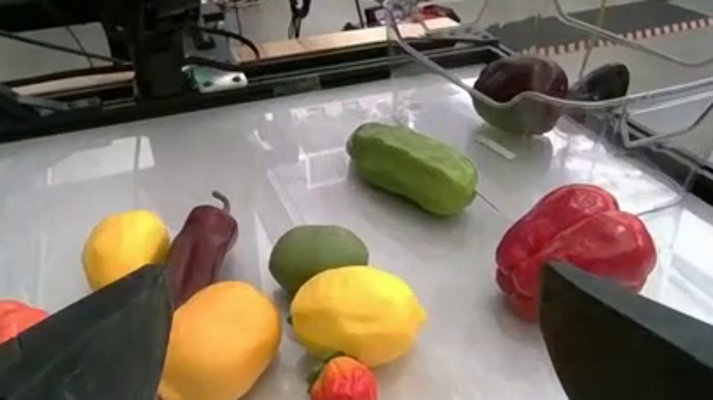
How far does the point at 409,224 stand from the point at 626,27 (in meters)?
3.743

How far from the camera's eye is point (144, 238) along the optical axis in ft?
1.129

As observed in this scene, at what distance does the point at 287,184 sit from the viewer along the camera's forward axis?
1.545 ft

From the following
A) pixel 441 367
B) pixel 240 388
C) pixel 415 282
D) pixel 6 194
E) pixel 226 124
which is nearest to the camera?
pixel 240 388

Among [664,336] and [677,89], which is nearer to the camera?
[664,336]

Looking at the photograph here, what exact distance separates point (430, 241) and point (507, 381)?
12.1 centimetres

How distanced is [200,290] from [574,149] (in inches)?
13.81

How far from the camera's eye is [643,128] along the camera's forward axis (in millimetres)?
369

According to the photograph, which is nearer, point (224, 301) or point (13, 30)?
point (224, 301)

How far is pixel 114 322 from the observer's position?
0.258 feet

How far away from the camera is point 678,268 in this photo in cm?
38.2

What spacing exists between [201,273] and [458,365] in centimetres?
15.3

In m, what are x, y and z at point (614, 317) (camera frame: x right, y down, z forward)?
(0.038, 0.017, 0.088)

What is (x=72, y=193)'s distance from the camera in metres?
0.462

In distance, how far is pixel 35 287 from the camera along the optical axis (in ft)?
1.192

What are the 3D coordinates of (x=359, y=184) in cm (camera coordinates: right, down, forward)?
(0.1, -1.3, 47.0)

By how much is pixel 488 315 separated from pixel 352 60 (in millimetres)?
424

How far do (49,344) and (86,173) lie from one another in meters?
0.467

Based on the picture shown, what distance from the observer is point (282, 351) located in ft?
1.049

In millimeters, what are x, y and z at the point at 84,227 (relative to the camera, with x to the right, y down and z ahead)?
(-209, 22, 419)

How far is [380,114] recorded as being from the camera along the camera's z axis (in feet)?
1.897

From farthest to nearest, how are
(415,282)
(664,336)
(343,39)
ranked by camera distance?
1. (343,39)
2. (415,282)
3. (664,336)

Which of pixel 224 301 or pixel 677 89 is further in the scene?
pixel 677 89
